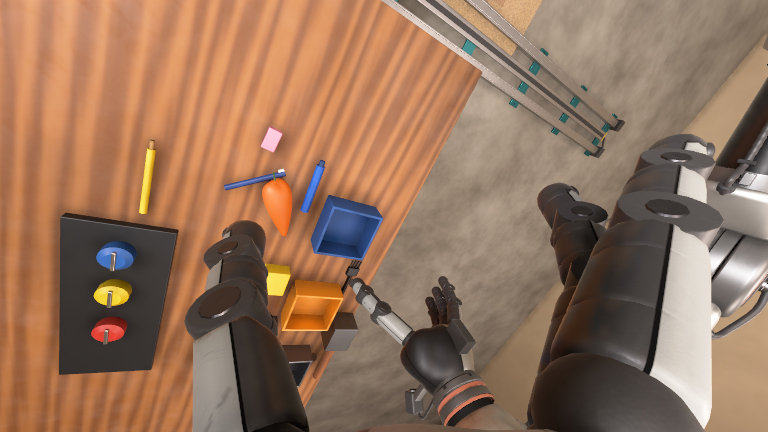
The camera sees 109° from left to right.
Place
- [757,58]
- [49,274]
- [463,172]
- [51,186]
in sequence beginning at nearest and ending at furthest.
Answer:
[51,186] → [49,274] → [463,172] → [757,58]

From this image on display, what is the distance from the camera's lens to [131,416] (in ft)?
2.173

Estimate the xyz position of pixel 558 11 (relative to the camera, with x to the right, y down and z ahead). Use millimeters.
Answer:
(873, -1023, 1387)

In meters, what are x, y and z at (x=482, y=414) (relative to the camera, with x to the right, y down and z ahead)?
(0.091, 0.184, 0.257)

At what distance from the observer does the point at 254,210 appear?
51.1cm

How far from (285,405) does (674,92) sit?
3.021m

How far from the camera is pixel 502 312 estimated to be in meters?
2.789

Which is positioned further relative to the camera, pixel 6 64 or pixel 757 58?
pixel 757 58

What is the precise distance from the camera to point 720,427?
1.826m

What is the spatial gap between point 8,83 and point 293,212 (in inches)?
14.70

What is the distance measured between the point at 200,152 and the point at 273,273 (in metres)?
0.258

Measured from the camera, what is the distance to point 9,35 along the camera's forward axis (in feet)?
1.019

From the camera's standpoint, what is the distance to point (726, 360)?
186.2cm

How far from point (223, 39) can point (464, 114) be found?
133.4cm

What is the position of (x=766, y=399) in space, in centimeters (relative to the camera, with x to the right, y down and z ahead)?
(235.3, 112.9, 170.6)

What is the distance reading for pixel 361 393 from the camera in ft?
8.629

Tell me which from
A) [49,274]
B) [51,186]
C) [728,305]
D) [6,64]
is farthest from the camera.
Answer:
[49,274]

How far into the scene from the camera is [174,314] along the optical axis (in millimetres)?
563

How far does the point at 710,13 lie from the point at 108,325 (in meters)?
3.184

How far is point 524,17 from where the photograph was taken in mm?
1322

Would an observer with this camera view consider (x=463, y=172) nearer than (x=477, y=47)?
No

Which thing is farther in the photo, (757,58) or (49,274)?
(757,58)

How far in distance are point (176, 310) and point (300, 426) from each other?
2.139 feet
